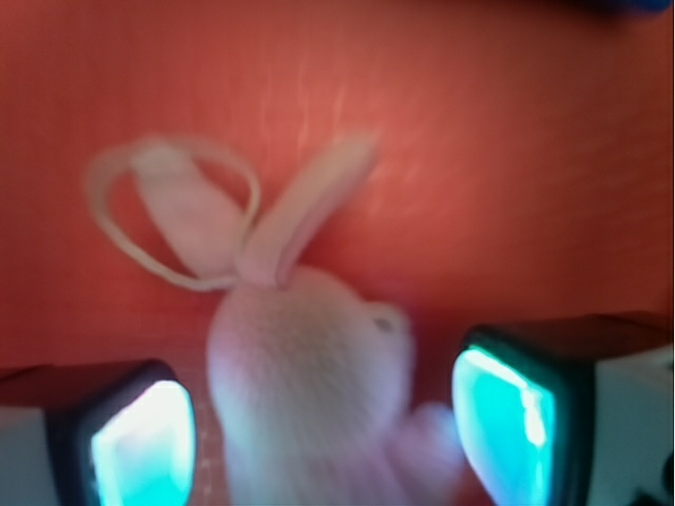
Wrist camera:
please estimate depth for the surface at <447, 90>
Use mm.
about 92 millimetres
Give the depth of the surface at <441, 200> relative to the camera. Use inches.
about 3.7 inches
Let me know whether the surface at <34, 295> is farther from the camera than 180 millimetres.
no
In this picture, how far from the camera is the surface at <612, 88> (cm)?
about 9.2 centimetres
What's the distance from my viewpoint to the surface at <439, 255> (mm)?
about 97 millimetres
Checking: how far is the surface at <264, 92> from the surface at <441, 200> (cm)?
about 5.7 centimetres
